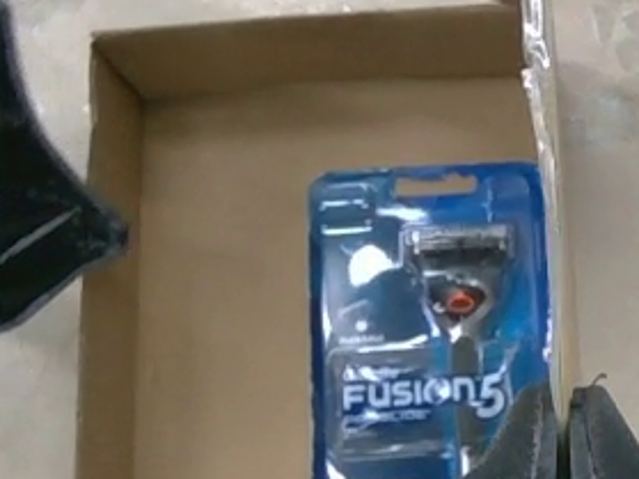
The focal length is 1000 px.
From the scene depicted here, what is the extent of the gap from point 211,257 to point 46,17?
5.45 inches

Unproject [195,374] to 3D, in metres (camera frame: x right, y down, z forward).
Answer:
(-0.049, 0.056, 0.446)

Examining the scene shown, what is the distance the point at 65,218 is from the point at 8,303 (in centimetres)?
3.4

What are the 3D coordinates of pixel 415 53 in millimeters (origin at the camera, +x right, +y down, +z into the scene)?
(42, -80, 432)

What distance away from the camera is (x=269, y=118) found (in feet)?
1.520

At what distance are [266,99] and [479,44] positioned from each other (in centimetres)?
10.2

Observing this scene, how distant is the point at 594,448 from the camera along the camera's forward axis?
0.105 m

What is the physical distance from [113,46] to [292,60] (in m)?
0.071

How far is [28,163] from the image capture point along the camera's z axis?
0.335m

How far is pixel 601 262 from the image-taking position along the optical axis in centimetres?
42.0

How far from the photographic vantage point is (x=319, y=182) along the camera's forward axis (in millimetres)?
426

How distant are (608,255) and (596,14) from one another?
0.113 meters

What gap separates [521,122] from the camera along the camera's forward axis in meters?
0.440

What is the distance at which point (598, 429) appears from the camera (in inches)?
4.37

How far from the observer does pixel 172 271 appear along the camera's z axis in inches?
18.02

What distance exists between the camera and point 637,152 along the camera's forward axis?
0.426 m

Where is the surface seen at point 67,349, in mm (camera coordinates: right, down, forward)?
(-101, 46, 460)

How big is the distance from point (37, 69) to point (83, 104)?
2.7 centimetres
